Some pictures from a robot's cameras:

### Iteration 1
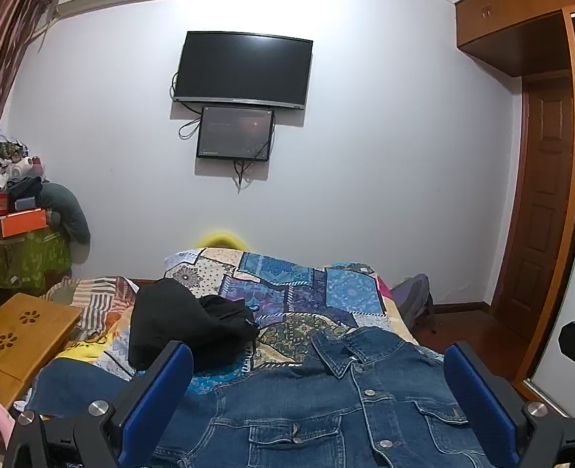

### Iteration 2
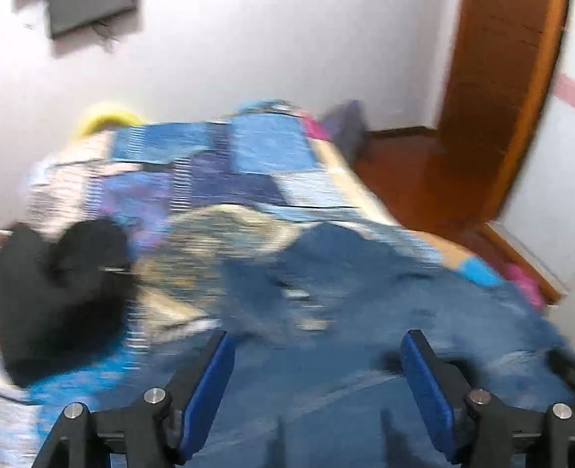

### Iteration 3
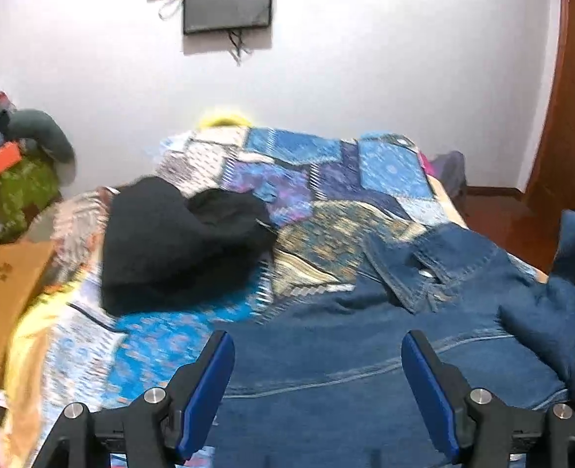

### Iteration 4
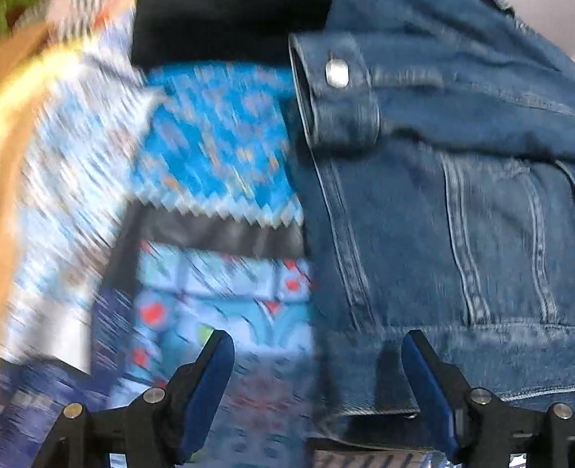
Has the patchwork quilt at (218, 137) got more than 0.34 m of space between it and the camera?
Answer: No.
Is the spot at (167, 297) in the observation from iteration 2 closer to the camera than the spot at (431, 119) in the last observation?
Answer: No.
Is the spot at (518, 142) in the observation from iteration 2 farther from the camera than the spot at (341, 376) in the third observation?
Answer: Yes.
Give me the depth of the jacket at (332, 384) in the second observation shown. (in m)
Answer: 0.23 m.
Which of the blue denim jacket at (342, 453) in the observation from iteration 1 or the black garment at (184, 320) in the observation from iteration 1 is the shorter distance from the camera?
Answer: The blue denim jacket.
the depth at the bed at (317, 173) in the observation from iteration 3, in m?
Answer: 0.68 m.
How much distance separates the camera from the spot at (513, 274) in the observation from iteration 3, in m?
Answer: 0.31 m.
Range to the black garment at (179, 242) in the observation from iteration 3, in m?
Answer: 0.37 m.
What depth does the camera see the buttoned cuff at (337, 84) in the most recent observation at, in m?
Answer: 0.19 m.
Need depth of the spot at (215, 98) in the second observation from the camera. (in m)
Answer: 1.31 m.
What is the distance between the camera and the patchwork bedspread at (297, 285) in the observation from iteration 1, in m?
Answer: 0.94 m.
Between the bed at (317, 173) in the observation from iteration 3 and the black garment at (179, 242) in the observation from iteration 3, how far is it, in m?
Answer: 0.40 m.
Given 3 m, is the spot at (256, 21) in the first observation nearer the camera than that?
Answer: Yes.
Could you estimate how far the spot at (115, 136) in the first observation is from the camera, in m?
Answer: 1.46 m.
